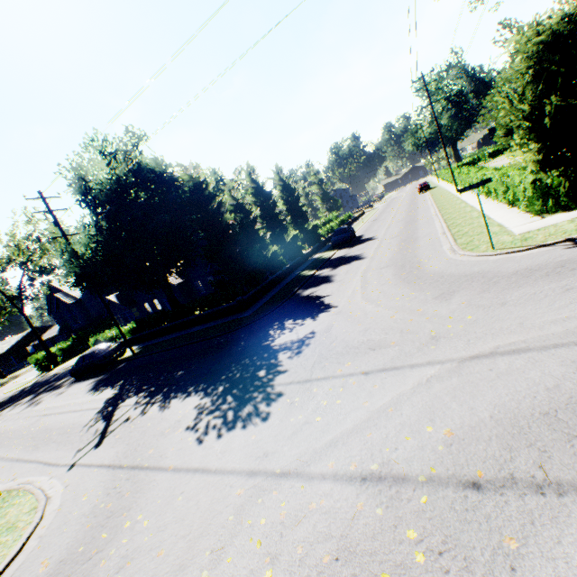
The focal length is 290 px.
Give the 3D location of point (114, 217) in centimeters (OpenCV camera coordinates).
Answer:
(-1151, -467, 1903)

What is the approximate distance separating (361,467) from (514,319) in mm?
4688

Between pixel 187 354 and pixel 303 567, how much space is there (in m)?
12.8

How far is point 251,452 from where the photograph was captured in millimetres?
5805

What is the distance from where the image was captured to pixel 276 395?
24.5 feet

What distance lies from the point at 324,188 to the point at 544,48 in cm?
7191

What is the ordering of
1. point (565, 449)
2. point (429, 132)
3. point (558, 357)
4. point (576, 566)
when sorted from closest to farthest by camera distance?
point (576, 566) → point (565, 449) → point (558, 357) → point (429, 132)

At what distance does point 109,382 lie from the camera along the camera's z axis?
1631 centimetres

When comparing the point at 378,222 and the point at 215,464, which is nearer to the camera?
the point at 215,464

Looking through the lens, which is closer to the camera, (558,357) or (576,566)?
(576,566)

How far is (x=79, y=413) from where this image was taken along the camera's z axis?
1316 centimetres

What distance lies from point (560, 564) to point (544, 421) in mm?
1775

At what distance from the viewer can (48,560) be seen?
5355 millimetres

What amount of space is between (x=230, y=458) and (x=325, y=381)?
8.80 ft

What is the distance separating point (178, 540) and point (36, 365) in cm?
4103

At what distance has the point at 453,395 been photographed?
16.4 ft

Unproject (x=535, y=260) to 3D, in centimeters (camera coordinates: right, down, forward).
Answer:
(725, -83, 845)

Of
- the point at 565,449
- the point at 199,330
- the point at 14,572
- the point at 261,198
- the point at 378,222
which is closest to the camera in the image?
the point at 565,449

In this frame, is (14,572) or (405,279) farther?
(405,279)

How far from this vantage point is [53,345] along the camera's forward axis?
51719mm

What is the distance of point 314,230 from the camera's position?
3356 cm

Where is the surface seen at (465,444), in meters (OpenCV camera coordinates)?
(2.49, 2.20, 4.06)

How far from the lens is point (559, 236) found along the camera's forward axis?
29.8 ft
